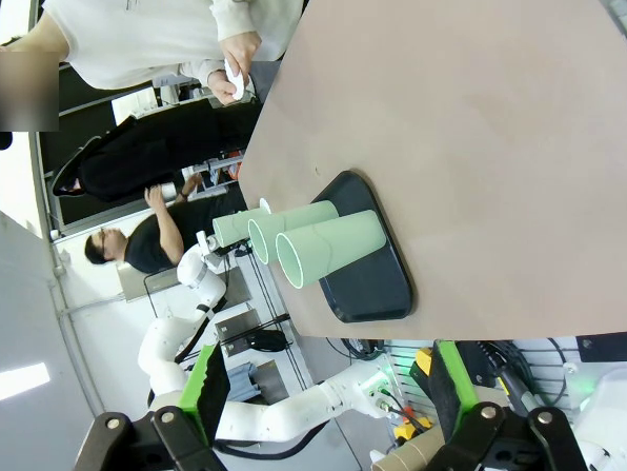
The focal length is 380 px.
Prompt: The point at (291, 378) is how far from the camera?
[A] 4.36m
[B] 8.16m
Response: [A]

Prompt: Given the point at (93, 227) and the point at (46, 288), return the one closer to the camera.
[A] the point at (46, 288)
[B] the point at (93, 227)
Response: [A]

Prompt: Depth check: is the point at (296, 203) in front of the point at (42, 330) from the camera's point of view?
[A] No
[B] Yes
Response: [B]

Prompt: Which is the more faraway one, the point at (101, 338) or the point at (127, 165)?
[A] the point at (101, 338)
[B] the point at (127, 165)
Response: [A]

